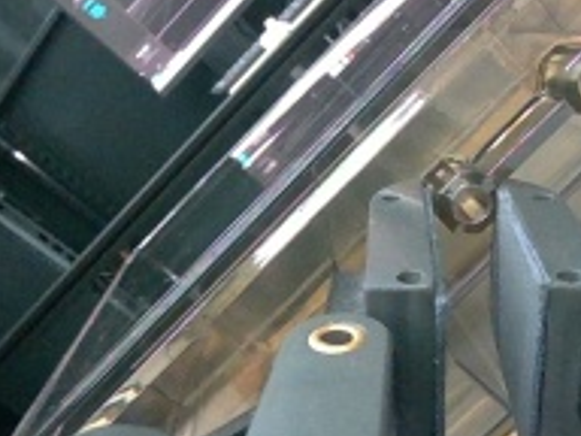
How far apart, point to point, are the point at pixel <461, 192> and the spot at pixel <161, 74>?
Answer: 1.47 m
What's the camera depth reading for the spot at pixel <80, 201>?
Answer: 1.61 m
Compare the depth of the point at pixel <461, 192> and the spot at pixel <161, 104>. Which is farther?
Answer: The spot at pixel <161, 104>
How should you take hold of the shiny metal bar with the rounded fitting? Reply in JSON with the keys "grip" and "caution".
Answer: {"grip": "close the jaws gently around the bar", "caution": "avoid yanking or twisting it, as it seems to be fixed in place"}
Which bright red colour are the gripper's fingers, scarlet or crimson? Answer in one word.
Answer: Grey
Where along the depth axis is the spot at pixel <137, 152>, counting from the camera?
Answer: 1.61 m
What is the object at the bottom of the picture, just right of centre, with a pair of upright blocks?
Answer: Those dark grey blocks look like the jaws of your own gripper.
